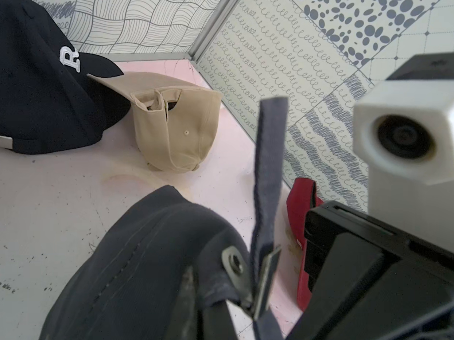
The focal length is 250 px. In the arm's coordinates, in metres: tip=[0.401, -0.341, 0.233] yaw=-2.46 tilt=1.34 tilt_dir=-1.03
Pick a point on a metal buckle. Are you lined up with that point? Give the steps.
Metal buckle: at (267, 283)
Where the gripper would land if lowered straight down: (200, 279)
Offset right in the image ≈ 0.009 m
Offset up in the image ≈ -0.008 m
Image right, in the arm's axes = (cos(yaw), sin(yaw)) = (cos(-2.46), sin(-2.46)) = (-0.777, -0.630)
Image up, in the arm's axes = (-sin(yaw), cos(yaw)) = (0.630, -0.777)
Move = offset right × image right + offset up × image up = 0.009 × (-0.777, -0.630) + (-0.008) × (0.630, -0.777) = (-0.012, 0.001) m
Goal = tip + move = (0.401, -0.341) + (-0.012, 0.001) = (0.389, -0.340) m
Length of the move = √((-0.012)² + 0.001²) = 0.012 m
Lined up (within 0.02 m)? 0.012 < 0.02, so yes
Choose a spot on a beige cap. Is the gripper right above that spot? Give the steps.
Beige cap: at (176, 129)
Where the gripper would land if lowered straight down: (200, 279)
Offset right in the image ≈ 0.060 m (measured in the arm's xy plane; from this camera angle, the point appears left of the landing spot)
Offset up in the image ≈ 0.302 m
Image right, in the arm's axes = (cos(yaw), sin(yaw)) = (cos(-2.46), sin(-2.46)) = (-0.777, -0.630)
Image up, in the arm's axes = (-sin(yaw), cos(yaw)) = (0.630, -0.777)
Move = offset right × image right + offset up × image up = 0.060 × (-0.777, -0.630) + 0.302 × (0.630, -0.777) = (0.144, -0.272) m
Goal = tip + move = (0.401, -0.341) + (0.144, -0.272) = (0.545, -0.613) m
Length of the move = √(0.144² + (-0.272)²) = 0.308 m
Lined up (within 0.02 m)? 0.308 ≥ 0.02, so no
